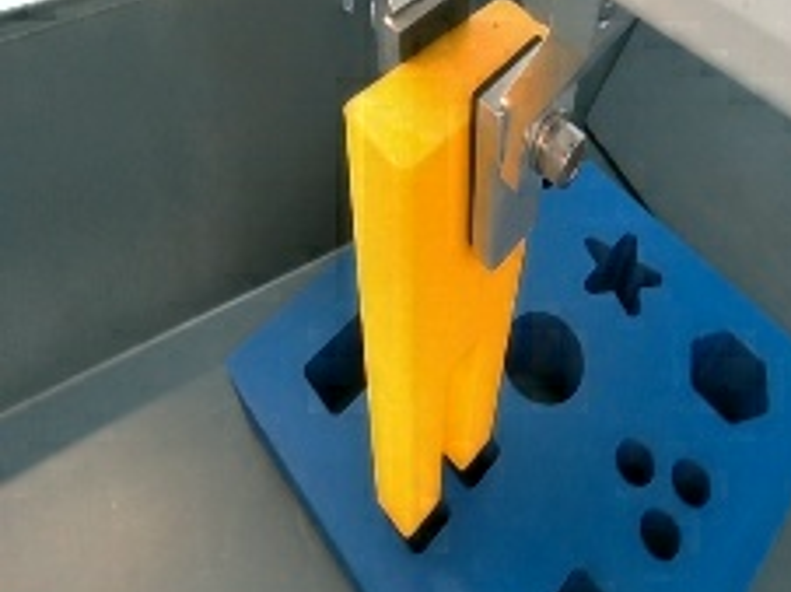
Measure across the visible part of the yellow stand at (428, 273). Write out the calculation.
Real size ~ 15.7 cm
Opposite edges: (408, 534), (447, 35)
Size in the image = sqrt((447 - 408)**2 + (534 - 35)**2) = 501 px
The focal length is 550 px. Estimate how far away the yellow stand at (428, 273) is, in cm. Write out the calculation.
Distance from the camera = focal length * real size / size in the image = 550 * 15.7 / 501 = 17.2 cm
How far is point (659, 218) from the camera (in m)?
0.390
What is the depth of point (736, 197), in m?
0.358
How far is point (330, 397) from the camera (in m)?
0.308
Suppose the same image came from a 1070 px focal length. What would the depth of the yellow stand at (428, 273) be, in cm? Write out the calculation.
Distance from the camera = focal length * real size / size in the image = 1070 * 15.7 / 501 = 33.5 cm
